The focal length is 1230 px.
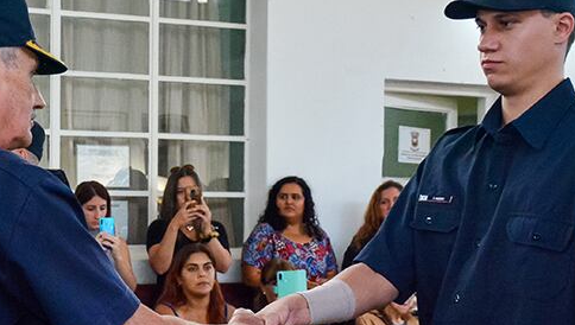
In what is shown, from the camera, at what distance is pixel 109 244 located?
19.5 feet

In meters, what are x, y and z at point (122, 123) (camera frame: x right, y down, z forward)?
(-0.98, -0.23, 7.36)

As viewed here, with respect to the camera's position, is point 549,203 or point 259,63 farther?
point 259,63

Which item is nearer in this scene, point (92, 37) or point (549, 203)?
point (549, 203)

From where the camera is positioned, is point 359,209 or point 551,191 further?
point 359,209

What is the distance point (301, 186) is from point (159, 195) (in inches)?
34.4

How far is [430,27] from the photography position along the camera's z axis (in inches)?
313

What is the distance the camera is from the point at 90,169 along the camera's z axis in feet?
23.8

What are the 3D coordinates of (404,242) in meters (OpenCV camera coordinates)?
(0.28, 0.19, 2.96)

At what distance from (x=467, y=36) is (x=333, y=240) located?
166 centimetres

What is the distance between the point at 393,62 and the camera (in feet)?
25.7

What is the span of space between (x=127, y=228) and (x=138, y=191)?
234 mm

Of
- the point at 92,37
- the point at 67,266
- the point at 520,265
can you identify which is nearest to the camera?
the point at 67,266

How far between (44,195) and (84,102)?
5.15 metres

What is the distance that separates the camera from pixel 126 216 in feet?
24.0

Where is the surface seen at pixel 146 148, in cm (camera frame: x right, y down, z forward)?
(-85, -8, 744)

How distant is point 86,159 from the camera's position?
7244mm

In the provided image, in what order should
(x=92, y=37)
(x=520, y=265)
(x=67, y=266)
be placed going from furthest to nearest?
1. (x=92, y=37)
2. (x=520, y=265)
3. (x=67, y=266)

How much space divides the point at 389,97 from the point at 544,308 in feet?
18.3

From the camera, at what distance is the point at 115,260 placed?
19.7 ft

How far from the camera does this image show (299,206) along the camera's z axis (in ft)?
23.6

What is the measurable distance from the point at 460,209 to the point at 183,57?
4.88 metres

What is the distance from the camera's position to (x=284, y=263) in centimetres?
692
